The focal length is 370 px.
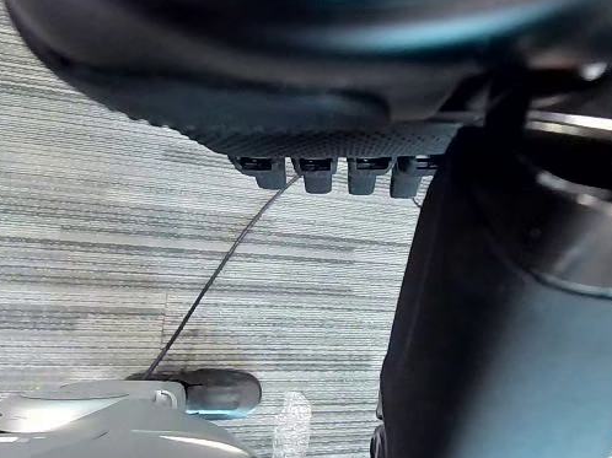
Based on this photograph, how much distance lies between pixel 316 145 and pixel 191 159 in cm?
60.1

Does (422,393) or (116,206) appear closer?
(422,393)

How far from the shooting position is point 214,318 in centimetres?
60.1

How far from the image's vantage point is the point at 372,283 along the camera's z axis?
64.6 cm

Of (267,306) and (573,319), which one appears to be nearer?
(573,319)

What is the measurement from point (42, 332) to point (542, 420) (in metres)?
0.683

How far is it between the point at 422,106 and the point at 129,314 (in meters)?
0.625

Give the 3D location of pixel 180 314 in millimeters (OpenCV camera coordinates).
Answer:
(-197, 136, 597)

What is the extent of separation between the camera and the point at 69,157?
0.615 m

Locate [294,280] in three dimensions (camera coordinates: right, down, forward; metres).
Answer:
(-0.020, 0.089, 0.627)

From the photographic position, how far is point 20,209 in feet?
1.954

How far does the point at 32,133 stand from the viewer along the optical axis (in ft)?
2.019

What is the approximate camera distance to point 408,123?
5.9cm

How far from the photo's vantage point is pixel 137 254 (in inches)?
23.76

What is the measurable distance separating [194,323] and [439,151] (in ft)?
1.930

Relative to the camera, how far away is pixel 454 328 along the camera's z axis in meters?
0.054

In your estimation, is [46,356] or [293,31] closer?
[293,31]

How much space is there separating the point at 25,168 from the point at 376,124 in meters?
0.706

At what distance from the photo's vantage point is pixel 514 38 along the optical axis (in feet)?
0.144

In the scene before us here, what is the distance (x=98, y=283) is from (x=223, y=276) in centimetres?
18.1

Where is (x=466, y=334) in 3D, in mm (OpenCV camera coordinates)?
(24, 16, 52)
